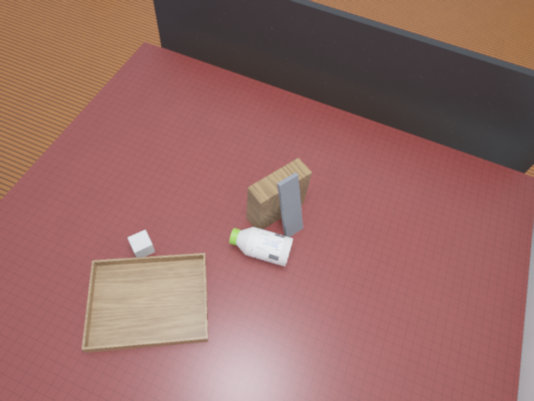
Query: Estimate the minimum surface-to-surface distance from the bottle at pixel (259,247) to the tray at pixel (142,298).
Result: 5 centimeters
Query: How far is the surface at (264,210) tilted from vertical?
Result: 0 deg
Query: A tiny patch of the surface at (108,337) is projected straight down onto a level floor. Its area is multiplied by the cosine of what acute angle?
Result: 0 deg
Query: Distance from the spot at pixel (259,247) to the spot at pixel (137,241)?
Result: 23 centimeters
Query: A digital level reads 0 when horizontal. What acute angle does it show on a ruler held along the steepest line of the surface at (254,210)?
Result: 90 deg
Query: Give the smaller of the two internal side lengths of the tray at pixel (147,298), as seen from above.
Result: 15 centimeters
